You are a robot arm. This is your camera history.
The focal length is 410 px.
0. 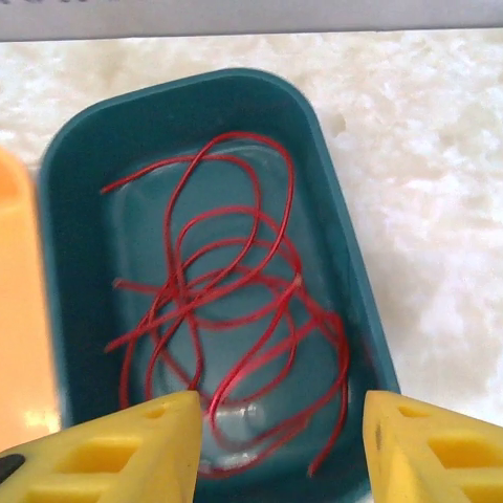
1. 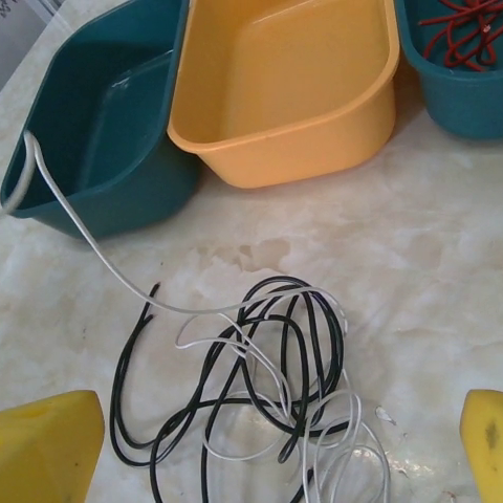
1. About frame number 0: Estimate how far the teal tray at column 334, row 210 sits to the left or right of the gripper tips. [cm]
2.9 centimetres right.
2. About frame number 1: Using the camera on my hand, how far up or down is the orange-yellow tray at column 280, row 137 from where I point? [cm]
2.9 centimetres up.
